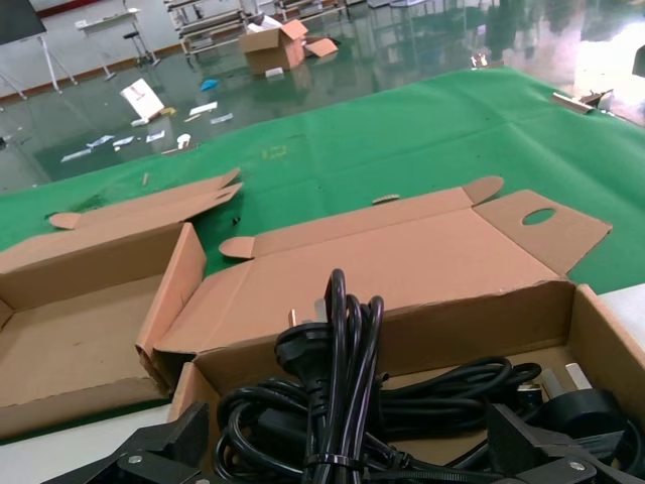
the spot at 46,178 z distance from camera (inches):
121.5
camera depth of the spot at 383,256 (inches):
13.4
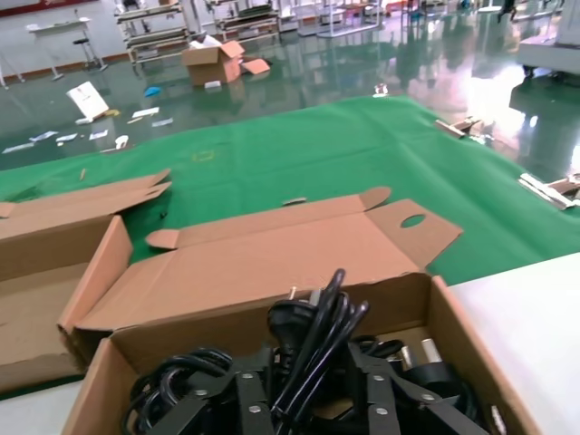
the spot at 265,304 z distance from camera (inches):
10.6
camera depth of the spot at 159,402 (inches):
8.5
